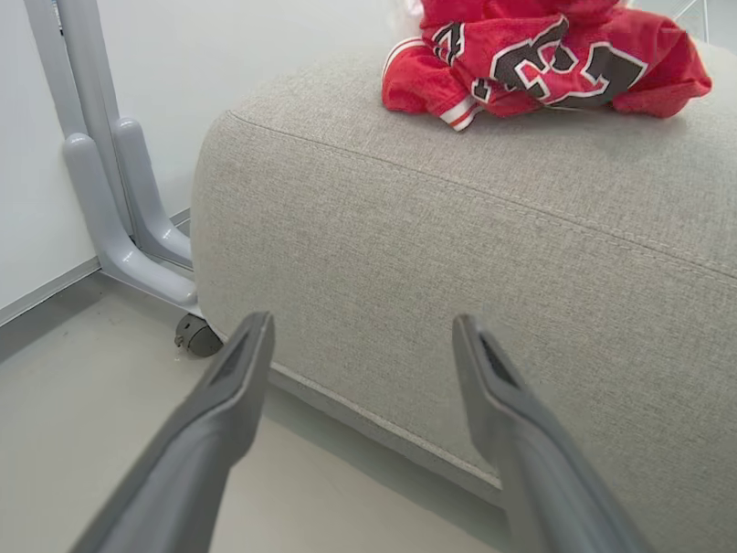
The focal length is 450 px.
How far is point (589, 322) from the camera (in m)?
0.248
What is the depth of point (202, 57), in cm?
59.9
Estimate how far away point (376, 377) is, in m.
0.344
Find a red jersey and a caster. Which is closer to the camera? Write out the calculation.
Red jersey: at (542, 66), depth ~ 25.8 cm
Caster: at (196, 336), depth ~ 53.0 cm
Comparison: 25.8 < 53.0
Closer to the camera: red jersey
